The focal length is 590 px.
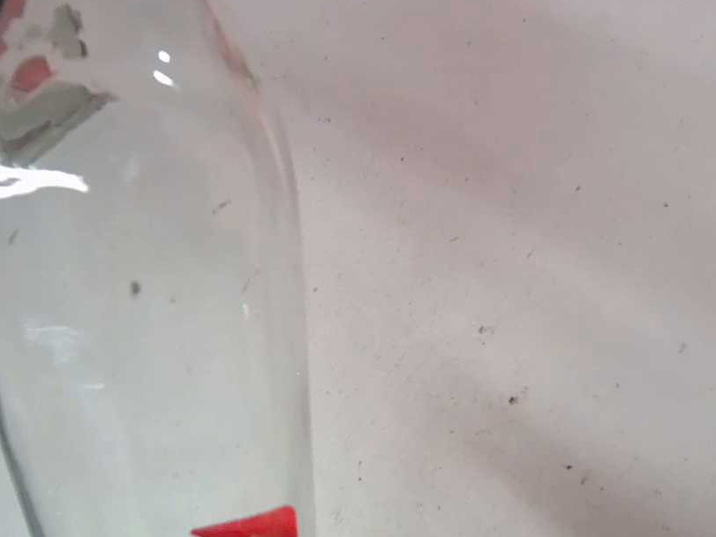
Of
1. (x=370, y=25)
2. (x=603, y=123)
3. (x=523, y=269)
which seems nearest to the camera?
(x=523, y=269)

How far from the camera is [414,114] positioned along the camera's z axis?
1.053ft

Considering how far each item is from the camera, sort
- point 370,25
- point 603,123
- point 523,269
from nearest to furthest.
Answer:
point 523,269 < point 603,123 < point 370,25

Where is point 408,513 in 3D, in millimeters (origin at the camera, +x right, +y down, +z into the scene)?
(19, 88, 221)

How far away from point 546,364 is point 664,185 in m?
0.095

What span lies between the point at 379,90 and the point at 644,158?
140 mm

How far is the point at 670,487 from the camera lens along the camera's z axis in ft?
0.673

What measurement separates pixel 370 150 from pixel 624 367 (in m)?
0.160

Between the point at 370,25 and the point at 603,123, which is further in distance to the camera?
the point at 370,25

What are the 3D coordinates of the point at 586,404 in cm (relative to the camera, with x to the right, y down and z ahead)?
(8.8, 4.9, 22.6)

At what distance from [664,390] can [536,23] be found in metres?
0.200

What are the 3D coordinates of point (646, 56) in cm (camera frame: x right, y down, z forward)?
(14.2, -9.6, 30.4)

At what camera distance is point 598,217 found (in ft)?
0.870

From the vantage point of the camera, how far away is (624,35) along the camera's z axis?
1.028 ft

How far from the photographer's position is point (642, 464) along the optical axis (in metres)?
0.211

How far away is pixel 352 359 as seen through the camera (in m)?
0.259

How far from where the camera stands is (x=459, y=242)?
27.6 cm

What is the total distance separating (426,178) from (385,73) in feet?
0.250

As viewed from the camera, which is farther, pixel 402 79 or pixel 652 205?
pixel 402 79

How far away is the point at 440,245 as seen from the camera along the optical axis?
0.910ft

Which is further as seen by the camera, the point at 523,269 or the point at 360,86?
the point at 360,86

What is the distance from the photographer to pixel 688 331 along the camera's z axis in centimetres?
23.1

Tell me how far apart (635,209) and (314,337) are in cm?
15.1
